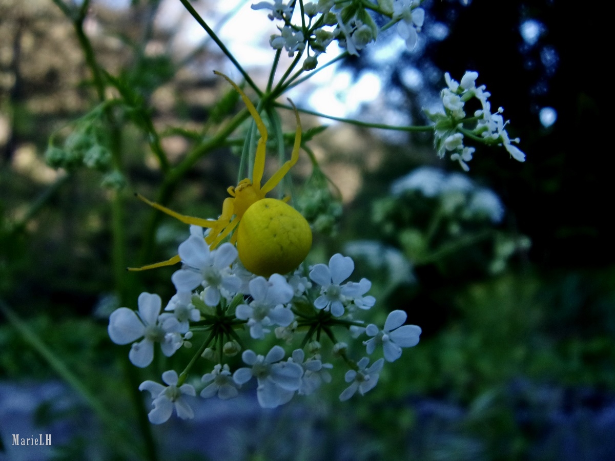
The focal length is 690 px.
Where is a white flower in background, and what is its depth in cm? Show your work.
Location: (483, 125)
Edges: (445, 74), (518, 160)
Apparent span = sqrt((518 - 445)**2 + (160 - 74)**2) = 113 px
Real span ~ 1.1 cm
Distance = focal length * real span / apparent span = 690 * 1.1 / 113 = 6.7 cm
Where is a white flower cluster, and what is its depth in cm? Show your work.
Location: (255, 314)
Edges: (108, 329), (418, 327)
Apparent span = sqrt((418 - 108)**2 + (329 - 327)**2) = 310 px
Real span ~ 2.7 cm
Distance = focal length * real span / apparent span = 690 * 2.7 / 310 = 6.0 cm
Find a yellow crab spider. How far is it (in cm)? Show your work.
Location: (255, 214)
Edges: (242, 91), (251, 271)
Apparent span = sqrt((251 - 242)**2 + (271 - 91)**2) = 180 px
Real span ~ 1.6 cm
Distance = focal length * real span / apparent span = 690 * 1.6 / 180 = 6.1 cm
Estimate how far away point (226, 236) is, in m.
0.065
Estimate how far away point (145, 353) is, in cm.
6.0
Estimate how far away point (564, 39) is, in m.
0.101
